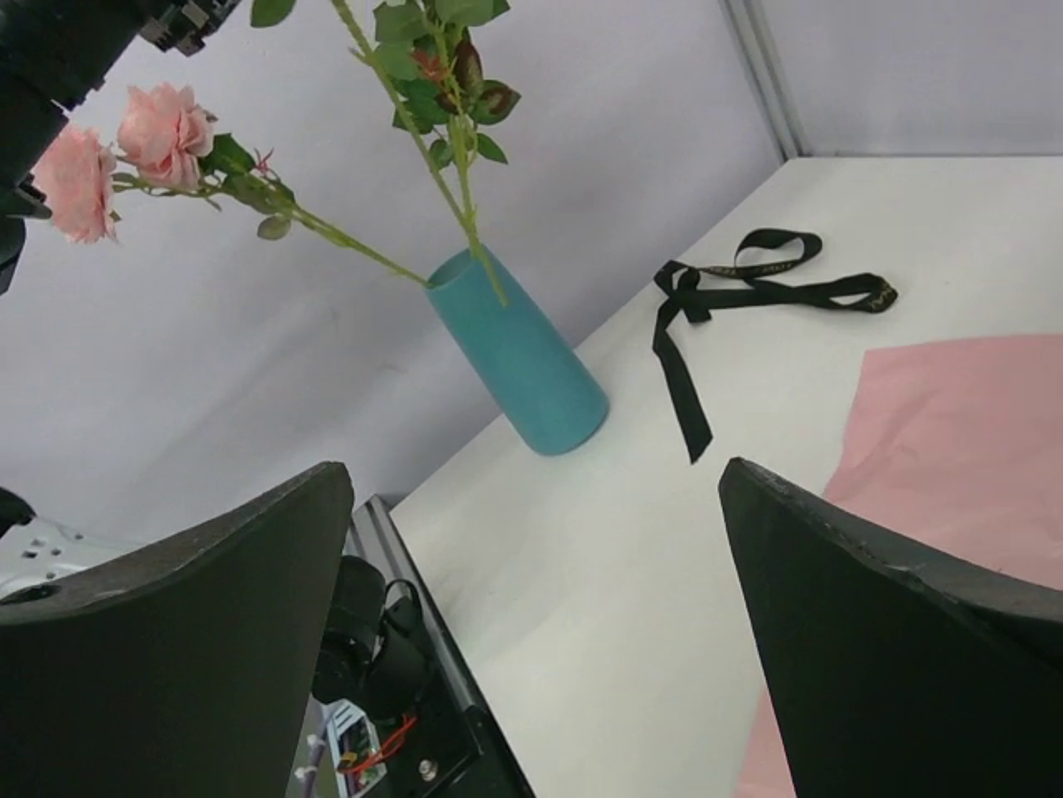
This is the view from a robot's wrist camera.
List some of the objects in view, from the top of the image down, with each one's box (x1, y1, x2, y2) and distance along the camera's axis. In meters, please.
pink rose: [118, 83, 214, 190], 0.446 m
black ribbon: [653, 228, 899, 464], 0.587 m
teal vase: [427, 249, 608, 456], 0.630 m
pink cloth: [736, 336, 1063, 798], 0.436 m

